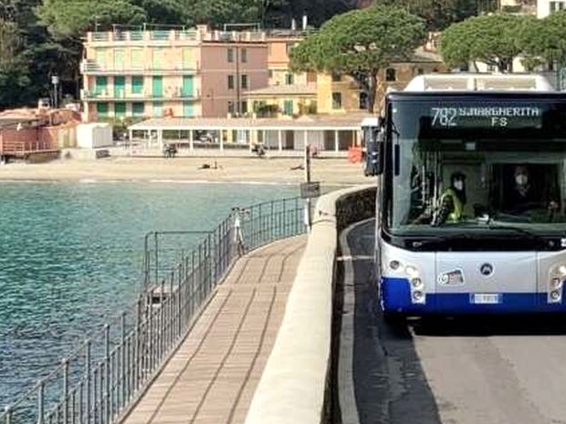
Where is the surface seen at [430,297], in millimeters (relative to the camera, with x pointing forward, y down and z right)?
(16121, 935, 1608)

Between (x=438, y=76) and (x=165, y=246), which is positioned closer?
(x=438, y=76)

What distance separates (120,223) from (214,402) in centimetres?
4942

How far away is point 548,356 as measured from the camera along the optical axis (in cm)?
1558

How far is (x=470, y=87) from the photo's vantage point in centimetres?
1682

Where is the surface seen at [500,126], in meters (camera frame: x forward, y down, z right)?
(16.29, -0.95, 2.41)

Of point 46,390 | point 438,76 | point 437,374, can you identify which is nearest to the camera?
point 437,374

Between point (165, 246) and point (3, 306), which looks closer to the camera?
point (3, 306)

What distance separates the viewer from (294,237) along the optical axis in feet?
111

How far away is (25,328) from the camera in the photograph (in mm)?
33053

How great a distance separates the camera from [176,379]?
15267mm

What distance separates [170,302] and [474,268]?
5552 millimetres

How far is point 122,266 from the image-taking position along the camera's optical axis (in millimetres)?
46464

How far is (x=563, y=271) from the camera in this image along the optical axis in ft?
52.6

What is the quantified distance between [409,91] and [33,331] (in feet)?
58.9

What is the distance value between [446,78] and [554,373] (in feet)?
13.9

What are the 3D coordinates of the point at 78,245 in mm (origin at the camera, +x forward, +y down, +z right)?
(53515, 1251, -7510)

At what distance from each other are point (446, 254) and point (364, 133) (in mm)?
3847

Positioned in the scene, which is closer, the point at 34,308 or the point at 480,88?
the point at 480,88

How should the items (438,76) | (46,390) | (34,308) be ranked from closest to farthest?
(438,76) < (46,390) < (34,308)

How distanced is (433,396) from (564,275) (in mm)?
3274

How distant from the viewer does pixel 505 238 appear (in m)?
16.0

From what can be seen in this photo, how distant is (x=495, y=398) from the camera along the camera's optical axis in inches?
521
